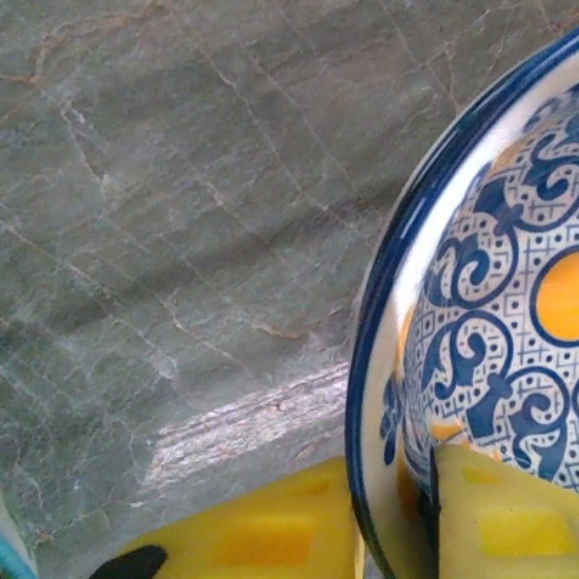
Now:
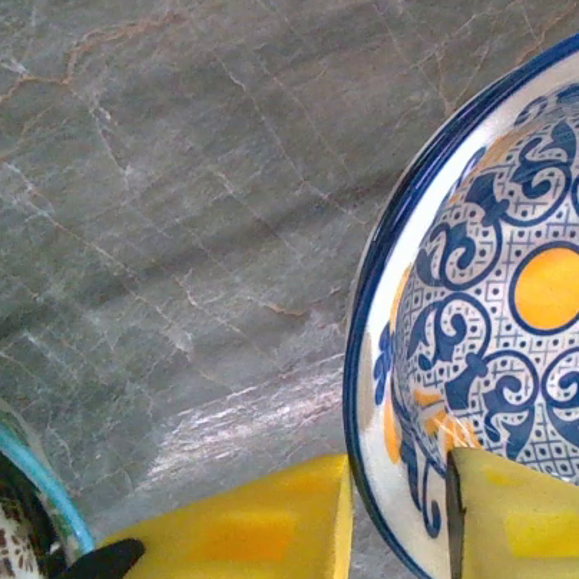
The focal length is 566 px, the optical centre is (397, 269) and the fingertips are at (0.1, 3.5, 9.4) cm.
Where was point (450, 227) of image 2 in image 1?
[459, 241]
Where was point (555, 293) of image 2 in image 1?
out of view
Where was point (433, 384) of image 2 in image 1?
[453, 413]
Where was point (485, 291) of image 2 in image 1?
[503, 306]
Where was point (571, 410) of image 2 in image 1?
out of view
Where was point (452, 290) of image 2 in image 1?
[466, 308]
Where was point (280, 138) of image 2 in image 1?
[275, 144]
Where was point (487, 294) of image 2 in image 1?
[506, 309]
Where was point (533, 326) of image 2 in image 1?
[559, 338]
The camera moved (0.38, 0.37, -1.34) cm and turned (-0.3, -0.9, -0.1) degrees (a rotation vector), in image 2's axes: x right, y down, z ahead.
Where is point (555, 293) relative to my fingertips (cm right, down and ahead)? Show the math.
Same point in image 1: out of view, so can't triangulate
Depth by eye ≈ 14.0 cm
Right of the camera = (x - centre x) × depth / focal length = (555 - 397) × 14.0 / 566 = 3.9 cm
Down from the camera = (y - centre y) × depth / focal length = (293 - 269) × 14.0 / 566 = 0.6 cm
Offset = (right, down, depth) - fingertips = (3.9, 0.6, 14.0) - (0.1, 3.5, 9.4) = (3.8, -2.9, 4.6) cm
If I closed now, would that point be between the fingertips? no
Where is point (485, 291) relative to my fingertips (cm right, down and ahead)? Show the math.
Same point in image 1: (503, 306)
Lens distortion: small
Without the rotation = (503, 306) rotated by (0.3, 0.9, 0.1) degrees = (512, 303)
Shift in x = 512 - 485 = 27 px
Pixels from centre = 512 - 397 = 115 px
Depth = (focal length × move right - pixels from centre × move ahead) / shift = (566 × 0.38 - 115 × (-1.34)) / 27 = (215.08 - (-154.1)) / 27 = 369.18 / 27 = 13.7 cm
Right of the camera = (x - centre x) × depth / focal length = (485 - 397) × 13.7 / 566 = 2.1 cm
Down from the camera = (y - centre y) × depth / focal length = (291 - 269) × 13.7 / 566 = 0.5 cm
Offset = (right, down, depth) - fingertips = (2.1, 0.5, 13.7) - (0.1, 3.5, 9.4) = (2.0, -3.0, 4.3) cm
If I closed now, would that point be between the fingertips? no
